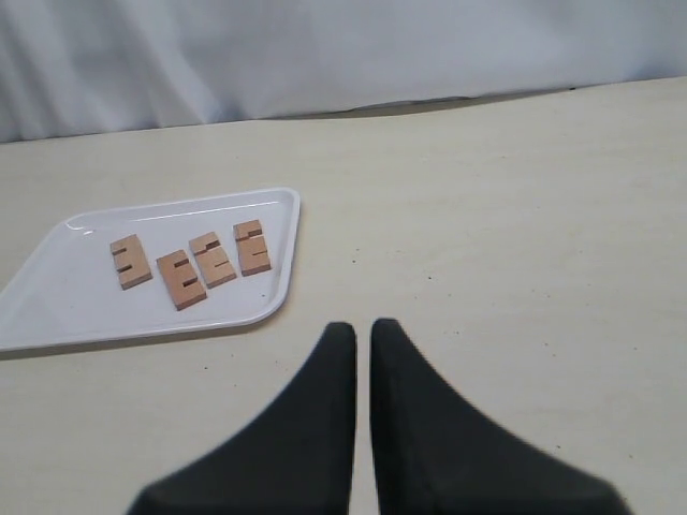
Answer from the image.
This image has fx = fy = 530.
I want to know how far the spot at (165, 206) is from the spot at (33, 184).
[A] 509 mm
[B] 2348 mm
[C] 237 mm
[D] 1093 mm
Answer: [C]
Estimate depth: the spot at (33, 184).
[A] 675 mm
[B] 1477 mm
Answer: [A]
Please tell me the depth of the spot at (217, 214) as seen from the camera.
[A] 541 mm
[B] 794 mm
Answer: [A]
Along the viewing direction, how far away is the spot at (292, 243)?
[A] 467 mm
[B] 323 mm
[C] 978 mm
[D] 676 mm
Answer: [A]
